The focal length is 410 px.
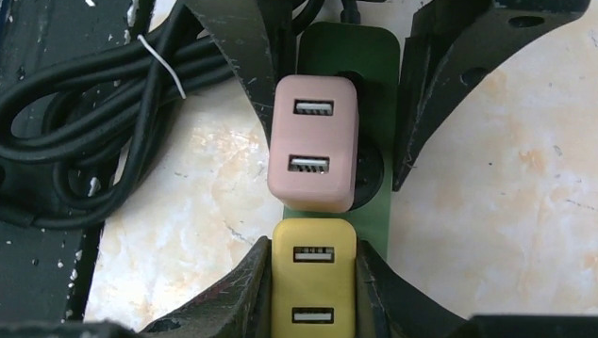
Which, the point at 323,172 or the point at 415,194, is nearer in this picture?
the point at 323,172

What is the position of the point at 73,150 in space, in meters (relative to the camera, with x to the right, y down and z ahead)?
(-0.104, -0.008, 0.196)

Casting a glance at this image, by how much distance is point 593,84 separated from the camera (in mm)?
204

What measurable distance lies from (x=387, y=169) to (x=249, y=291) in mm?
96

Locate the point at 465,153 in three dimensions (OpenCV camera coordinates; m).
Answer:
(0.086, -0.008, 0.205)

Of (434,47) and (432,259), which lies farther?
(432,259)

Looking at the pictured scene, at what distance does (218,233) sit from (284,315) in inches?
3.81

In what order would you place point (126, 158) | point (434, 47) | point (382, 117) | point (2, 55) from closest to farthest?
point (434, 47) < point (382, 117) < point (126, 158) < point (2, 55)

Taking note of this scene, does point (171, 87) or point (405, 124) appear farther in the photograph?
point (171, 87)

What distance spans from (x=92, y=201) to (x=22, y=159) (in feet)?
0.111

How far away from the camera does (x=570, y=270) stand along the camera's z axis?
19.7 centimetres

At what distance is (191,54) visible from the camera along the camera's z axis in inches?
7.69

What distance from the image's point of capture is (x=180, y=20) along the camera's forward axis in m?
0.190

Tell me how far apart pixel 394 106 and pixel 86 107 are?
0.152 meters

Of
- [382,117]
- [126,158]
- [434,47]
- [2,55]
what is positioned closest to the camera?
[434,47]

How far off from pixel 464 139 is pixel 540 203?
5.2 cm

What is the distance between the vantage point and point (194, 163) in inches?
8.34

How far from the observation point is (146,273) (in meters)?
0.208

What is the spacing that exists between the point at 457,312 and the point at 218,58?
0.564ft

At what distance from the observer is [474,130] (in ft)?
0.674

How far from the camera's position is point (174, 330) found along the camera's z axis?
70 millimetres

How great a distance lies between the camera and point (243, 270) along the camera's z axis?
0.360ft

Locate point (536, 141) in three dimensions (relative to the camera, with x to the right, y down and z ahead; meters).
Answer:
(0.123, -0.014, 0.203)
